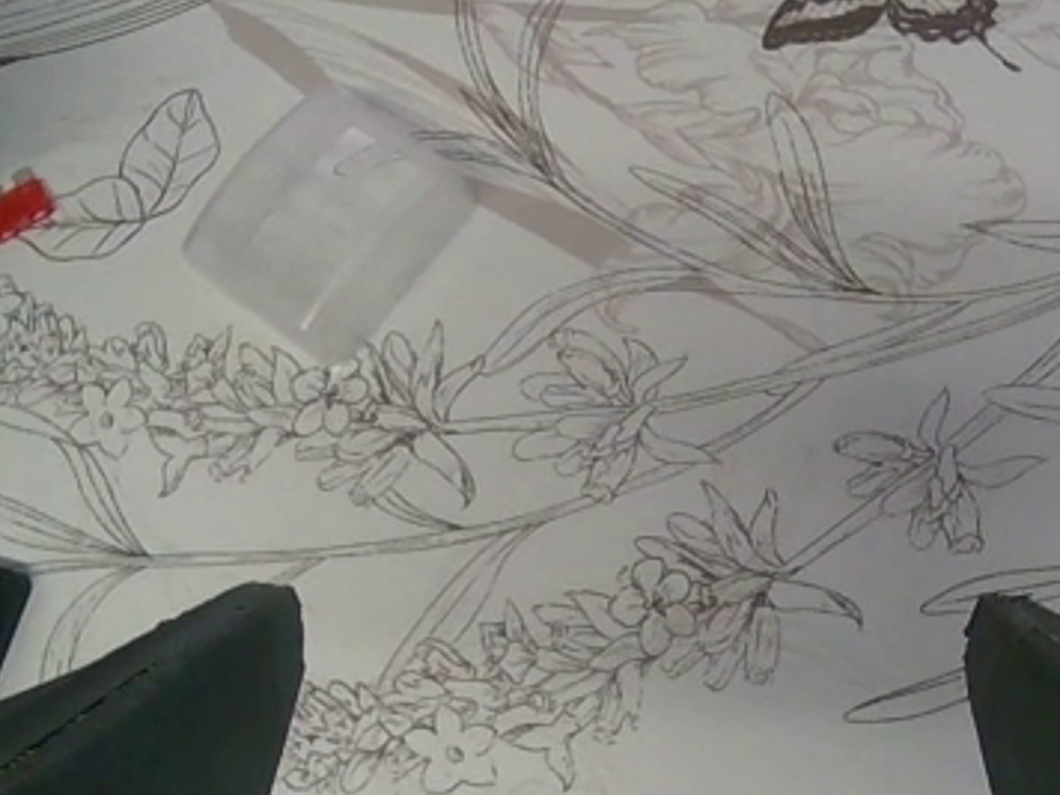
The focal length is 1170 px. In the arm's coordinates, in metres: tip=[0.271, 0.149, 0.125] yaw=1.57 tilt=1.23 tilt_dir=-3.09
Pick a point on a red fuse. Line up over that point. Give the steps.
Red fuse: pixel (16, 209)
Where the gripper would land: (706, 741)
Offset right in the image: about -0.194 m
Offset up in the image: about 0.153 m
Image right, in the arm's axes = (cos(yaw), sin(yaw)) = (cos(1.57), sin(1.57)) = (0.001, 1.000)
Image up, in the arm's axes = (-sin(yaw), cos(yaw)) = (-1.000, 0.001)
Move = offset right * image right + offset up * image up = -0.194 * (0.001, 1.000) + 0.153 * (-1.000, 0.001) = (-0.153, -0.194) m
New position = tip + move = (0.271, 0.149) + (-0.153, -0.194) = (0.118, -0.045) m
Length of the move = sqrt((-0.153)^2 + (-0.194)^2) = 0.247 m
Lined up before the move (within 0.02 m)? 0.247 >= 0.02, so no
